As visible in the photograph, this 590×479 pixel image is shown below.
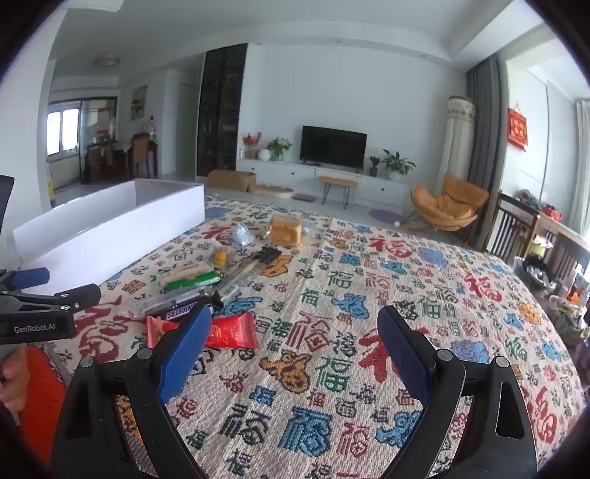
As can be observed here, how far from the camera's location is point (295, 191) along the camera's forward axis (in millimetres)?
2943

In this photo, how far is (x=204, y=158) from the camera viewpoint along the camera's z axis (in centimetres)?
325.0

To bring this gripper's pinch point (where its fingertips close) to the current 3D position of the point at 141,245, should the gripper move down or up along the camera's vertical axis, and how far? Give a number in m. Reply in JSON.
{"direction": "up", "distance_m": 0.033}

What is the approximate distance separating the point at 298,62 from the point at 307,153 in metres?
1.394

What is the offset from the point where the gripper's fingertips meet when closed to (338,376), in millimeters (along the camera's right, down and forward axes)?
(50, 108, 86)

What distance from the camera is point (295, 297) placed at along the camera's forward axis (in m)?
0.339

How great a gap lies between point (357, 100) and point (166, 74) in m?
3.561

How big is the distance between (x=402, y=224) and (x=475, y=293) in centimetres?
192.3

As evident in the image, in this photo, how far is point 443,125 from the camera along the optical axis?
2175mm

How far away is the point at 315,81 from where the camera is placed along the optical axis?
8.169 feet

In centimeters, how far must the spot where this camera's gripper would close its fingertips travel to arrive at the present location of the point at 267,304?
20.1

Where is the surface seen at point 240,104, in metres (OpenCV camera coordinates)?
(-0.728, -1.969, 2.716)

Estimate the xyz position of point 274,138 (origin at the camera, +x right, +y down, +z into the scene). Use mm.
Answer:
(-245, -1482, 2953)

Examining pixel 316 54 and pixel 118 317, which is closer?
pixel 118 317

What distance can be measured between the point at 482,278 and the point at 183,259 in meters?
0.695

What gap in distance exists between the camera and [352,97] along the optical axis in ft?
8.022

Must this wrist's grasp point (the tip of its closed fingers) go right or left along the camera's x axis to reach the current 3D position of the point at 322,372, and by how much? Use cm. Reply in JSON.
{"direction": "right", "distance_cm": 3.2}

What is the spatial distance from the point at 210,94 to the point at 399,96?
2725 mm

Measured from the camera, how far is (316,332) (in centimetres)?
27.8

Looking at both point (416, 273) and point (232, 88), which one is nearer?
point (416, 273)

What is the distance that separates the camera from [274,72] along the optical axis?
8.423 ft

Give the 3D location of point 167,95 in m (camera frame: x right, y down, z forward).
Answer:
(-2.377, -2.843, 3.186)

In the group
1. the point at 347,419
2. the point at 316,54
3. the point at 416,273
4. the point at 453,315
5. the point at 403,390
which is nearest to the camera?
the point at 347,419

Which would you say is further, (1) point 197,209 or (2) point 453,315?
(1) point 197,209

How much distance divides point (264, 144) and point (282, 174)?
56.7 centimetres

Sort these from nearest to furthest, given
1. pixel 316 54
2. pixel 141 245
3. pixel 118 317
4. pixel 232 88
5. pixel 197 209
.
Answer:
1. pixel 118 317
2. pixel 141 245
3. pixel 197 209
4. pixel 316 54
5. pixel 232 88

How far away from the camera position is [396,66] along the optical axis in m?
2.083
